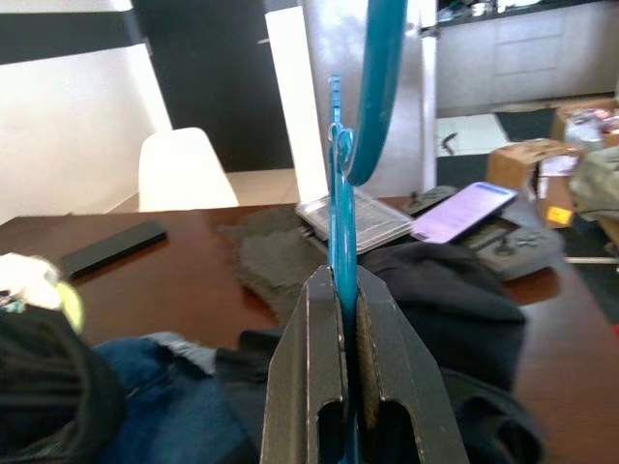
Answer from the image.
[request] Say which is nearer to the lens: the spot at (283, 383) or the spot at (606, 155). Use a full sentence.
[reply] Comparing the spot at (283, 383) and the spot at (606, 155), the smaller distance from the camera belongs to the spot at (283, 383).
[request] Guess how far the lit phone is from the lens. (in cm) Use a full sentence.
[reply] The distance between the lens and the lit phone is 51.1 cm.
